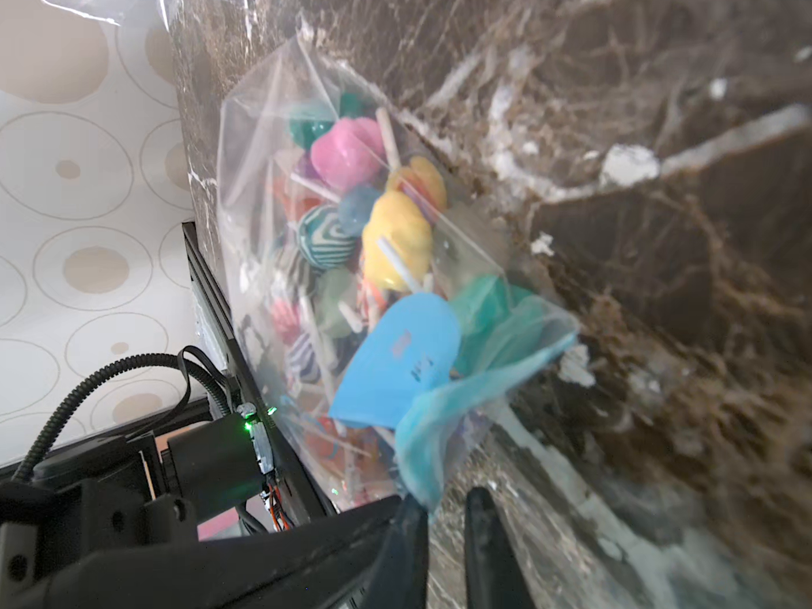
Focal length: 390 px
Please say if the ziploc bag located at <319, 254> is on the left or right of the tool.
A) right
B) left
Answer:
B)
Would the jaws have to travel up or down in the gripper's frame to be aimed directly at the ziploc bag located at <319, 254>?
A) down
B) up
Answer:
B)
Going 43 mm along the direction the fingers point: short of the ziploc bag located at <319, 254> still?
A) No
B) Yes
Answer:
B)
